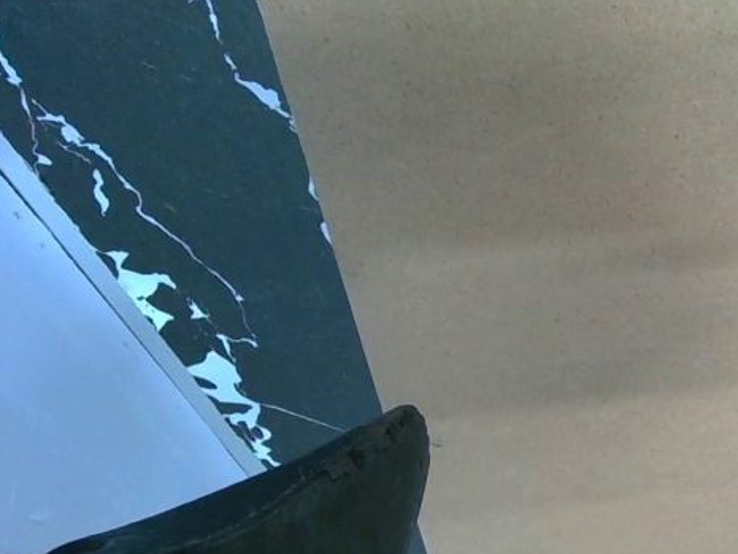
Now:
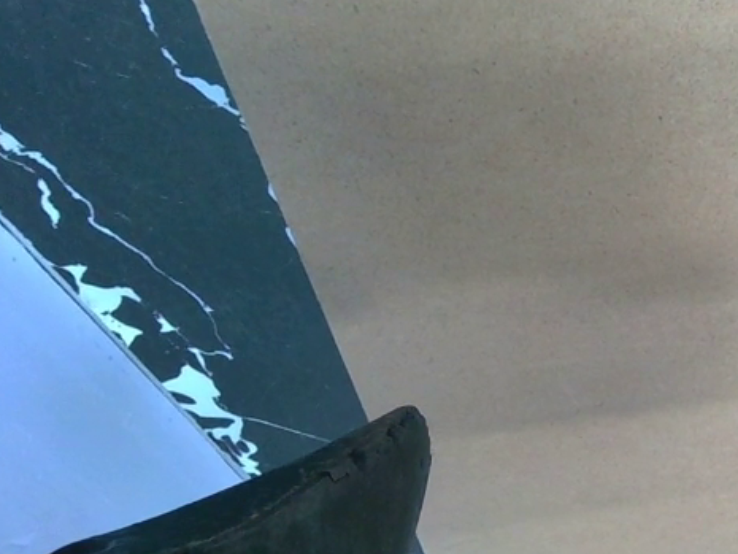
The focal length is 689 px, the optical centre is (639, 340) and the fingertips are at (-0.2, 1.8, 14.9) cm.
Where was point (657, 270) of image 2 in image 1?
[665, 276]
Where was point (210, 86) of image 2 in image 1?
[265, 90]
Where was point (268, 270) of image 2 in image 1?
[301, 263]
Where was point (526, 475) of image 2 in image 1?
[528, 468]
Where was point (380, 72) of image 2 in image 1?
[424, 83]
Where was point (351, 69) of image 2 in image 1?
[398, 80]
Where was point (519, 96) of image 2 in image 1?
[550, 111]
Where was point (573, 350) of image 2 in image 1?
[582, 348]
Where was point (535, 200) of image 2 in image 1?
[557, 207]
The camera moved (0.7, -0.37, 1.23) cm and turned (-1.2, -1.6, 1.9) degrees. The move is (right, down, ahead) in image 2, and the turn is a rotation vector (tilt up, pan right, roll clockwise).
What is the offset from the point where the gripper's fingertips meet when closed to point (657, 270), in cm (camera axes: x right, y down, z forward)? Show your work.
Same point in image 1: (665, 276)
Lens distortion: small
Without the rotation = (665, 276) rotated by (1.2, 1.6, -1.9) degrees = (682, 260)
Disparity in x = 682 - 657 = 25 px
Pixels from centre = 682 - 639 = 43 px
Depth = (focal length * move right - pixels from centre * move ahead) / disparity = (689 * 0.7 - 43 * 1.23) / 25 = (482.3 - 52.89) / 25 = 429.41 / 25 = 17.2 cm
Right of the camera = (x - centre x) * depth / focal length = (657 - 639) * 17.2 / 689 = 0.4 cm
Down from the camera = (y - centre y) * depth / focal length = (270 - 340) * 17.2 / 689 = -1.7 cm
From the fingertips = (right, down, depth) - fingertips = (0.4, -1.7, 17.2) - (-0.2, 1.8, 14.9) = (0.6, -3.5, 2.3) cm
Is that point where the fingertips would close? no
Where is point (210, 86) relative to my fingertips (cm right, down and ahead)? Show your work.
Same point in image 1: (265, 90)
Lens distortion: small
Without the rotation = (265, 90) rotated by (1.2, 1.6, -1.9) degrees = (279, 90)
Disparity in x = 279 - 210 = 69 px
Pixels from centre = 279 - 639 = -360 px
Depth = (focal length * move right - pixels from centre * move ahead) / disparity = (689 * 0.7 - (-360) * 1.23) / 69 = (482.3 - (-442.8)) / 69 = 925.1 / 69 = 13.4 cm
Right of the camera ~ -8.5 cm
Down from the camera ~ -5.0 cm
From the fingertips = (right, down, depth) - fingertips = (-8.5, -5.0, 13.4) - (-0.2, 1.8, 14.9) = (-8.3, -6.8, -1.5) cm
Is that point where the fingertips would close? no
